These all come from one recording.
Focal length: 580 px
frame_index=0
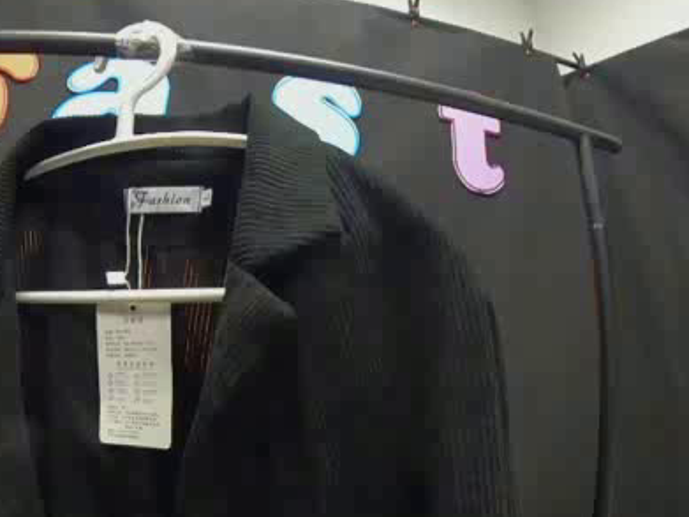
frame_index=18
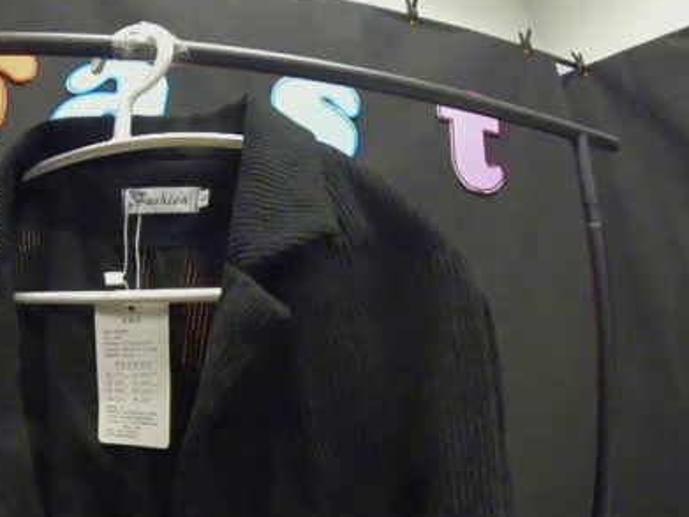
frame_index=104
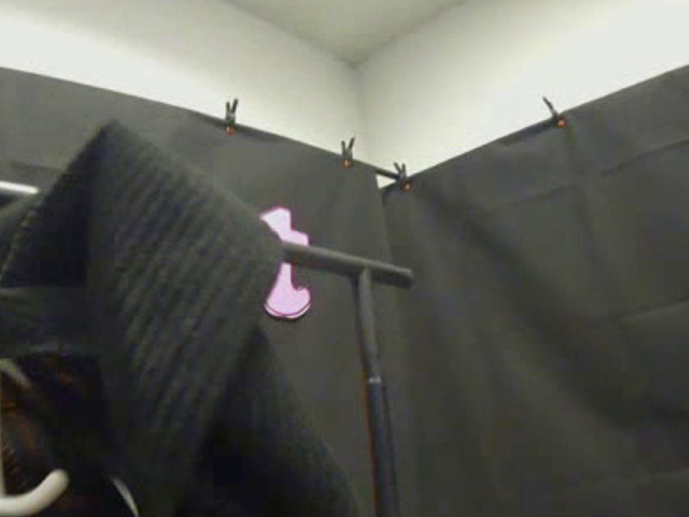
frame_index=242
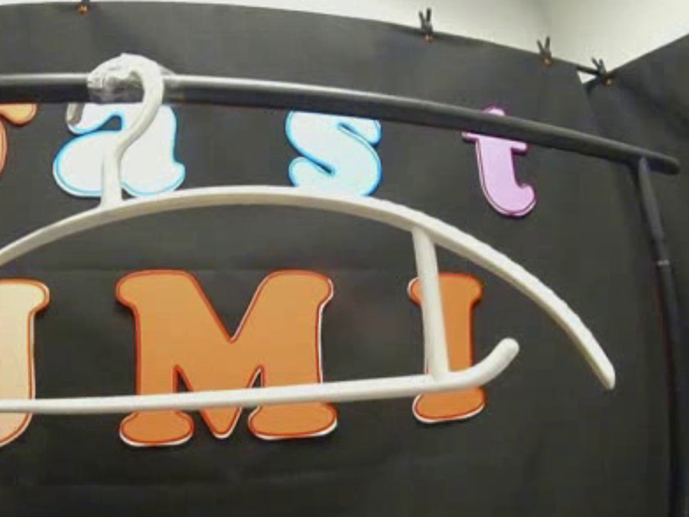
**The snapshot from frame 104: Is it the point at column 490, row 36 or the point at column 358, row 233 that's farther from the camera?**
point at column 490, row 36

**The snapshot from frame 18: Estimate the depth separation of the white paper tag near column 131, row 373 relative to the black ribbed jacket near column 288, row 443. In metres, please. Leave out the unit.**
0.05

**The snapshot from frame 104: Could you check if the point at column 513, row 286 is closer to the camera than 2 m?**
yep

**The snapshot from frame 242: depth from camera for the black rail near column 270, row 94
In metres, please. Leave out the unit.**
0.32

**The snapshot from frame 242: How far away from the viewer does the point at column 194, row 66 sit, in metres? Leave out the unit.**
1.05

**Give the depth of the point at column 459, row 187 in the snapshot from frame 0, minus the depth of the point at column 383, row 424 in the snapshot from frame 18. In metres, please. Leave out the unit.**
1.03

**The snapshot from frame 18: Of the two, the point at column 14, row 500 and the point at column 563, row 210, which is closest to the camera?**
point at column 14, row 500

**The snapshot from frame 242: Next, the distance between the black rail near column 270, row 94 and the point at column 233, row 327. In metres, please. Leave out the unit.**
0.68

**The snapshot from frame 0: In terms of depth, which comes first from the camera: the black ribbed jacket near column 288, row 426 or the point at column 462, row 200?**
black ribbed jacket near column 288, row 426

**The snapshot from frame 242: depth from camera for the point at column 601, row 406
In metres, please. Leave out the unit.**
1.14

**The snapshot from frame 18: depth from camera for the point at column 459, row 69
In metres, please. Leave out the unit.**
1.35

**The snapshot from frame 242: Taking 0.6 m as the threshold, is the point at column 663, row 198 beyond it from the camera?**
yep

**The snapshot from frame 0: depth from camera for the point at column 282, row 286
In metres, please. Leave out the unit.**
0.24

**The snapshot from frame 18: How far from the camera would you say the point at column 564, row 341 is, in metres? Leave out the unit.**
1.29

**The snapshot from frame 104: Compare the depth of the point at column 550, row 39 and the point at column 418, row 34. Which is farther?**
point at column 418, row 34

